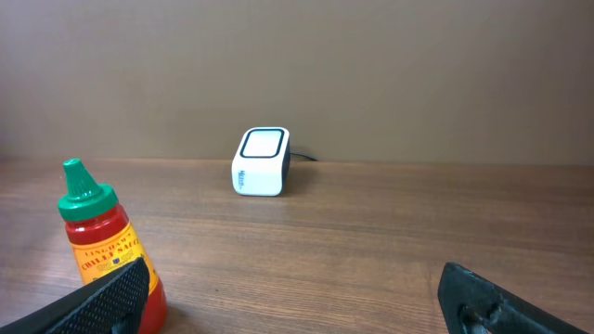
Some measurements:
Along where the gripper points, the separation between its tips and the bottle is 11.9 centimetres.
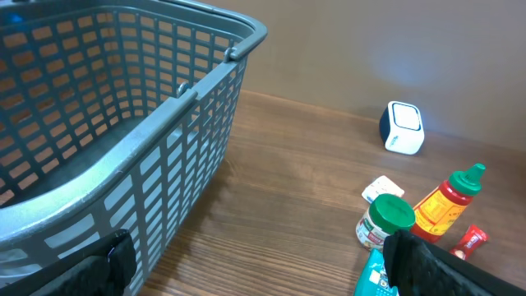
Along where the gripper points, the separation between its tips and the jar lid located at (391, 213) is 26.0 centimetres.
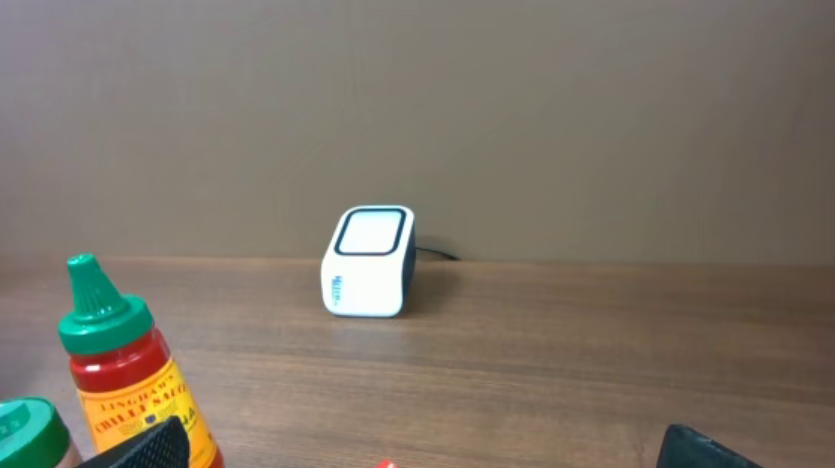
Along where the gripper points, the separation between its tips and the jar lid located at (9, 441) is 12.6 centimetres.
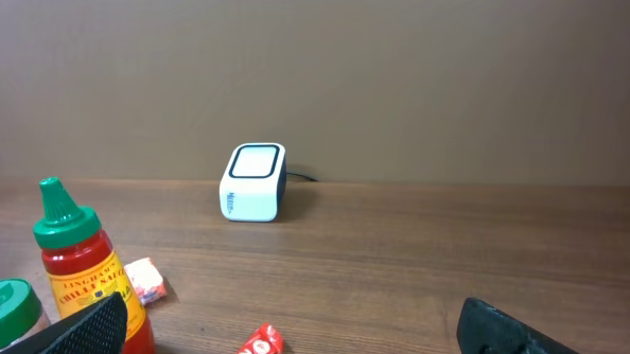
Along where the gripper points, the separation between its tips and the red packet located at (264, 346) is 14.1 centimetres.
